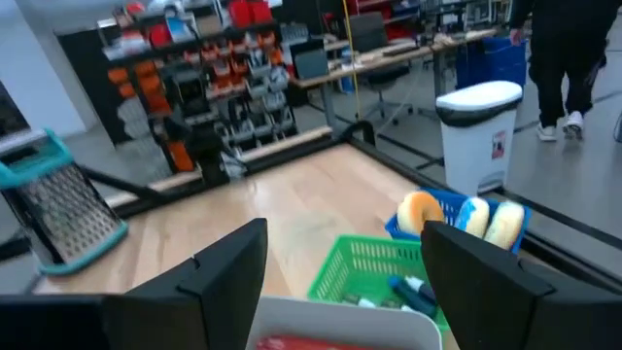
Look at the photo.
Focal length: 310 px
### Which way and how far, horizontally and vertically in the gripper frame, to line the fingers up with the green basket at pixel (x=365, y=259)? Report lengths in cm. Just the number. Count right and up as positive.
(6.0, -19.2)

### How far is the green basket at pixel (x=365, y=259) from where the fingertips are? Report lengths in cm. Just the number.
32.7

